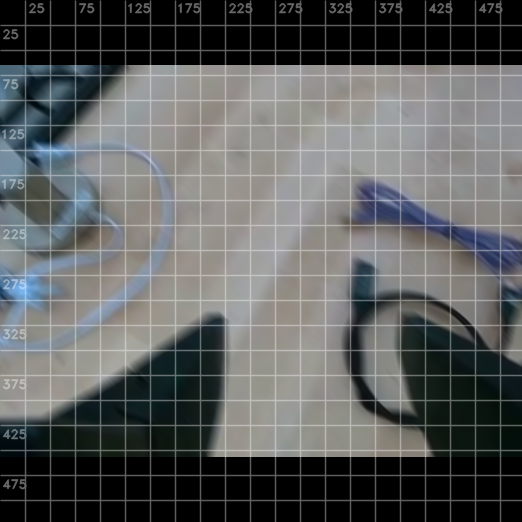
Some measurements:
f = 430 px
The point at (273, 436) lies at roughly 343 millimetres from the camera.
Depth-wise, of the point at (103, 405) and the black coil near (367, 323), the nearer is the point at (103, 405).
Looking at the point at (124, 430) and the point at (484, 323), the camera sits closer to the point at (124, 430).
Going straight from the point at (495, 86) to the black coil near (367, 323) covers 317 millimetres.
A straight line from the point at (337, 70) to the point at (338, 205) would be 184 millimetres long.
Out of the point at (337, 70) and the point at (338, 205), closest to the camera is the point at (338, 205).
